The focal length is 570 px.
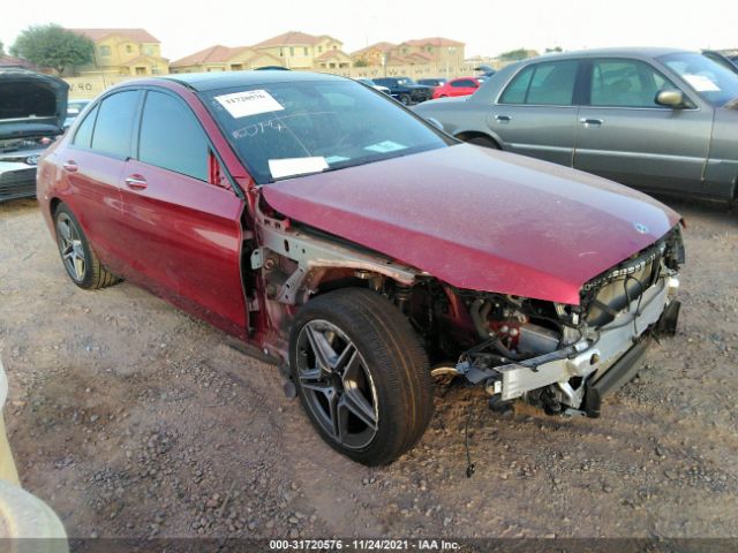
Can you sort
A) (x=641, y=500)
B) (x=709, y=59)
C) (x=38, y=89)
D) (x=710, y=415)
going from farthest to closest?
1. (x=38, y=89)
2. (x=709, y=59)
3. (x=710, y=415)
4. (x=641, y=500)

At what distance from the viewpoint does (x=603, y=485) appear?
2398 mm

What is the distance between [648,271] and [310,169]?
1707mm

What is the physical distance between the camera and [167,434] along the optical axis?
2.86 m

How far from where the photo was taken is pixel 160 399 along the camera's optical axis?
10.4ft

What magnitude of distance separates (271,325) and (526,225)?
4.65 feet

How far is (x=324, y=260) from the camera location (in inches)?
100

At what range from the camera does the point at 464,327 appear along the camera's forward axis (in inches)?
101

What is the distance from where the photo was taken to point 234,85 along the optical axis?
3.44 meters

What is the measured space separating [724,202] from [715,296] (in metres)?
2.34

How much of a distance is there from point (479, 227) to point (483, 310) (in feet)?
1.16

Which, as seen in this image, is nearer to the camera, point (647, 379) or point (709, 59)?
point (647, 379)

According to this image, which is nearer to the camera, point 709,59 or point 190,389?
point 190,389

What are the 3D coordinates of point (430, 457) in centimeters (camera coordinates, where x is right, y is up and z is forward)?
(28, -82, 260)

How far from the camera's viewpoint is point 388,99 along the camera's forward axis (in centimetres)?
404

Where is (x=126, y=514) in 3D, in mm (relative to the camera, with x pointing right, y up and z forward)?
(-1008, -988, 2381)

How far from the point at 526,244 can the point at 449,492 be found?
1.08 m

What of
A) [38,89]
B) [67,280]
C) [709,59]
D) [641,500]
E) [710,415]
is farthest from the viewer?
[38,89]

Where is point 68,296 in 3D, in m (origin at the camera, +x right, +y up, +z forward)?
(-2.46, -0.17, 4.69)

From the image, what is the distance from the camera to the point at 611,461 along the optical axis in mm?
2527

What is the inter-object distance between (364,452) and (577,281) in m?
1.15

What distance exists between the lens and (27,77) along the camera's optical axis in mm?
7051

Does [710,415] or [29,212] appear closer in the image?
[710,415]
